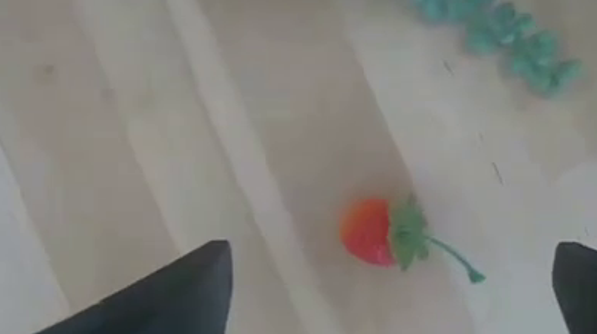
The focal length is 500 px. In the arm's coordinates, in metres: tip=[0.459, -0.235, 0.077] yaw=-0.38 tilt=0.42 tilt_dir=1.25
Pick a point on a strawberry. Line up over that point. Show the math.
Strawberry: pixel (385, 236)
Spot straight below the gripper: (371, 257)
Gap right in the picture ≈ 0.005 m
Gap up in the picture ≈ 0.009 m
Picture right, in the arm's axes = (cos(yaw), sin(yaw)) = (cos(-0.38), sin(-0.38)) = (0.929, -0.371)
Picture up, in the arm's axes = (-sin(yaw), cos(yaw)) = (0.371, 0.929)
Move = gap right × picture right + gap up × picture up = 0.005 × (0.929, -0.371) + 0.009 × (0.371, 0.929) = (0.008, 0.007) m
Target = tip + move = (0.459, -0.235) + (0.008, 0.007) = (0.467, -0.228) m
Distance to move = √(0.008² + 0.007²) = 0.011 m
Lined up before the move (within 0.02 m)? 0.011 < 0.02, so yes
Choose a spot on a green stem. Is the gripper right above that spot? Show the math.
Green stem: pixel (478, 278)
Spot straight below the gripper: (371, 257)
Gap right in the picture ≈ 0.041 m
Gap up in the picture ≈ -0.007 m
Picture right, in the arm's axes = (cos(yaw), sin(yaw)) = (cos(-0.38), sin(-0.38)) = (0.929, -0.371)
Picture up, in the arm's axes = (-sin(yaw), cos(yaw)) = (0.371, 0.929)
Move = gap right × picture right + gap up × picture up = 0.041 × (0.929, -0.371) + (-0.007) × (0.371, 0.929) = (0.035, -0.022) m
Target = tip + move = (0.459, -0.235) + (0.035, -0.022) = (0.494, -0.257) m
Distance to move = √(0.035² + (-0.022)²) = 0.041 m
Lined up (within 0.02 m)? 0.041 ≥ 0.02, so no
